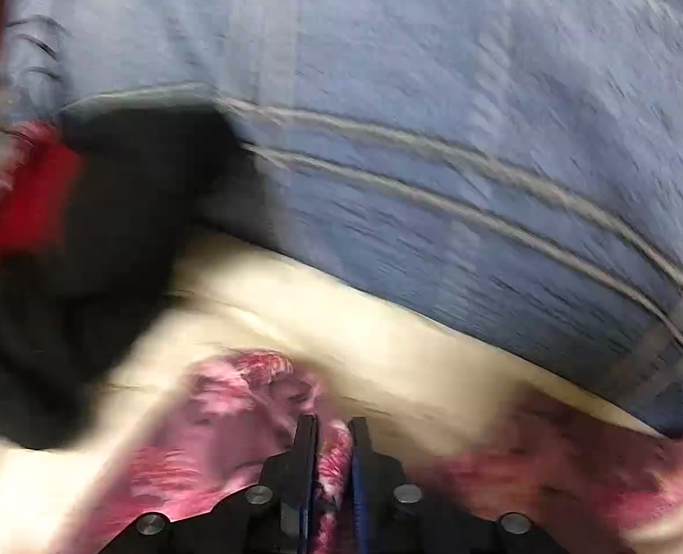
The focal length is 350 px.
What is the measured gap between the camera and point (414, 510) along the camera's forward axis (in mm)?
62

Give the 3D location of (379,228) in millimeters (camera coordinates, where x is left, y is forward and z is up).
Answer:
(-15, 135, 19)

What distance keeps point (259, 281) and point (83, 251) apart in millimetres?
105

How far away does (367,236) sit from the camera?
0.141 meters

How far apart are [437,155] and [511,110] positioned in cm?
2.9

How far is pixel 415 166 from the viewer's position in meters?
0.114

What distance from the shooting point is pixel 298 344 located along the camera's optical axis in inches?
6.41

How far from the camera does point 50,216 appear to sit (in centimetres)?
16.2

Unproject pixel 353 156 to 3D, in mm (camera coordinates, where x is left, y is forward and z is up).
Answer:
(-4, 124, 44)

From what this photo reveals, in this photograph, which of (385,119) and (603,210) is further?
(385,119)

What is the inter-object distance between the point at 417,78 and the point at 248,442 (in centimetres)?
14.0

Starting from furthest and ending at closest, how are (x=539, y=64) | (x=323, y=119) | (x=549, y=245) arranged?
(x=323, y=119) > (x=549, y=245) > (x=539, y=64)

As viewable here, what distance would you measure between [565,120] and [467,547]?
11.0 centimetres

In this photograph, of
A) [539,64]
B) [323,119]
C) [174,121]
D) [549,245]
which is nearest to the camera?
[539,64]

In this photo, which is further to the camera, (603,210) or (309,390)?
(309,390)

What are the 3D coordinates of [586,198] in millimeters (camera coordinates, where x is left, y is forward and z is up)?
(-73, 86, 27)

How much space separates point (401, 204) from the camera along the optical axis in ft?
0.408

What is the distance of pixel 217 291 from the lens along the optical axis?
0.602ft

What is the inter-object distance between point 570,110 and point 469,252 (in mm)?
62

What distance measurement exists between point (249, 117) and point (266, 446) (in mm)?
134

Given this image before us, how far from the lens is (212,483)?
0.335 feet

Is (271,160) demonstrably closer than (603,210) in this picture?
No

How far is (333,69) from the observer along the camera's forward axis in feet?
0.359
